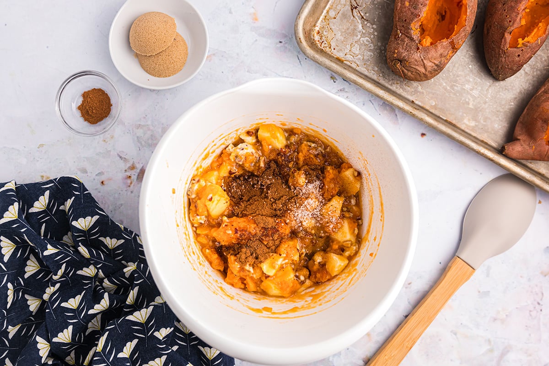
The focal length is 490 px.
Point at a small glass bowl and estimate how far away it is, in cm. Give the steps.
Pixel: (75, 99)
Endpoints: (75, 133), (96, 71)
Size in pixels = sqrt((96 - 75)^2 + (133 - 71)^2) = 65 px
True size: about 6.3 cm
Depth = focal length * true size / size in pixels = 490 * 6.3 / 65 = 47.5 cm
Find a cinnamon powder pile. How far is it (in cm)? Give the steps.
Pixel: (260, 208)
Endpoints: (255, 263), (269, 162)
Size in pixels = sqrt((269 - 255)^2 + (263 - 162)^2) = 102 px
True size: about 8.6 cm
Depth = focal length * true size / size in pixels = 490 * 8.6 / 102 = 41.3 cm
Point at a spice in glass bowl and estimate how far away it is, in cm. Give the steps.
Pixel: (95, 106)
Endpoints: (90, 124), (99, 88)
Size in pixels = sqrt((99 - 90)^2 + (124 - 88)^2) = 37 px
True size: about 3.5 cm
Depth = focal length * true size / size in pixels = 490 * 3.5 / 37 = 46.4 cm
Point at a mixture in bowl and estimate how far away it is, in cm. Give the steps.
Pixel: (277, 211)
Endpoints: (190, 212), (360, 209)
Size in pixels = sqrt((360 - 190)^2 + (212 - 209)^2) = 170 px
True size: about 14.4 cm
Depth = focal length * true size / size in pixels = 490 * 14.4 / 170 = 41.5 cm
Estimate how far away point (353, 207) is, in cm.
43.0
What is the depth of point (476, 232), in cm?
47.4
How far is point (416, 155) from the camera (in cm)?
48.0
